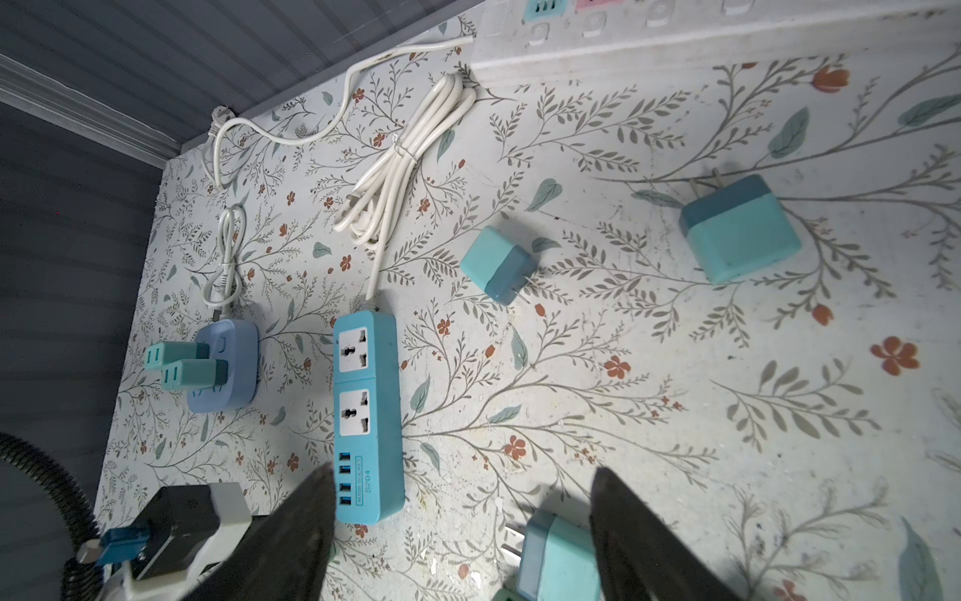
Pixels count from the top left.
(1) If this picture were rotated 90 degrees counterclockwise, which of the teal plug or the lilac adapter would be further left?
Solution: The teal plug
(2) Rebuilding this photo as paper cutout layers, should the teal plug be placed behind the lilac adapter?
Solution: No
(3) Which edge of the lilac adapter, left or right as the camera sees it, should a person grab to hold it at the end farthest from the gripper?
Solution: Left
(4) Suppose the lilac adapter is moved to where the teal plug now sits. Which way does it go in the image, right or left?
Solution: Right
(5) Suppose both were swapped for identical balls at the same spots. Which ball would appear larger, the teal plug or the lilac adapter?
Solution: The teal plug
